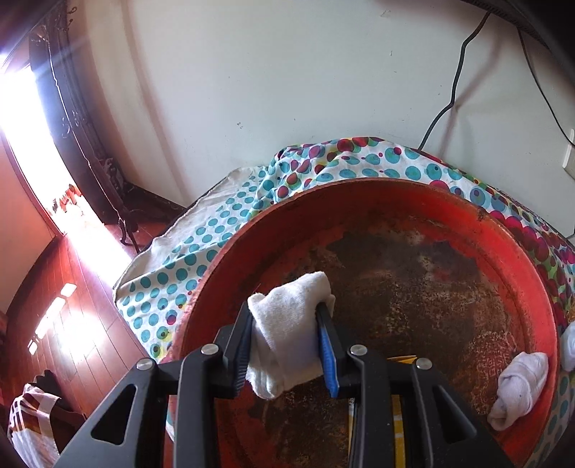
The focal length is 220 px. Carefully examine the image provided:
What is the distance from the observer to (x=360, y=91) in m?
0.300

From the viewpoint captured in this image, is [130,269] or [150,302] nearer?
[150,302]

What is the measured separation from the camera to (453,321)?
5.38 inches

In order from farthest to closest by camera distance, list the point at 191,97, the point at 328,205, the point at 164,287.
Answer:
the point at 191,97 > the point at 164,287 > the point at 328,205

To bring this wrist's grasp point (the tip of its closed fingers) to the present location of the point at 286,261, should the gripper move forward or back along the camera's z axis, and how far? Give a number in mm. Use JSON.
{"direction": "forward", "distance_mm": 66}

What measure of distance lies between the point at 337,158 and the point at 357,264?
0.194 metres

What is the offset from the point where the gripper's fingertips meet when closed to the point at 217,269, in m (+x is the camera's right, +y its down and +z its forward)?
(-0.049, -0.019, 0.025)

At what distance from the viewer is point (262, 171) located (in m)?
0.571

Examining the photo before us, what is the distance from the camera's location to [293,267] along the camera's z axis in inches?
7.58

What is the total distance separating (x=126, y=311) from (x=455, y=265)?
0.526 metres

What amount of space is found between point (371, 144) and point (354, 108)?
103 millimetres

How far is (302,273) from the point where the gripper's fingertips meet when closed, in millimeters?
61

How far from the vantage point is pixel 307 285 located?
118 mm

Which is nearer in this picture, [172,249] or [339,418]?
[339,418]

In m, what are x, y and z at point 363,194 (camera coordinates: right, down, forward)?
(0.081, -0.055, 0.211)

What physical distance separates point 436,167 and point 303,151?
0.750ft

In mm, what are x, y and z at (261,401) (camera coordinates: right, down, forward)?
(-15, 103, 123)

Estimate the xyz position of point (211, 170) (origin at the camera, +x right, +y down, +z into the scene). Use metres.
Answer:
(-0.267, -0.286, 0.742)

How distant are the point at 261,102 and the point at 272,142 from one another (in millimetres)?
107

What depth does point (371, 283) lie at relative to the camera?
173 millimetres

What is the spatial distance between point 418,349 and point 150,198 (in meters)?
1.712

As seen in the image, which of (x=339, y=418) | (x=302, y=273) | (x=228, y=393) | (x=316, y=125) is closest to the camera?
(x=228, y=393)

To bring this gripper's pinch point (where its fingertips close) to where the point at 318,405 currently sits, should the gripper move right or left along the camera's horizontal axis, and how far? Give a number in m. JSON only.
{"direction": "right", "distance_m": 0.023}

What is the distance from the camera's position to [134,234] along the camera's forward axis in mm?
1185

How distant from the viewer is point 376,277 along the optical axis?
0.176 metres

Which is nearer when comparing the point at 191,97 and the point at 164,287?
the point at 164,287

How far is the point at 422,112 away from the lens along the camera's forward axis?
26.1 centimetres
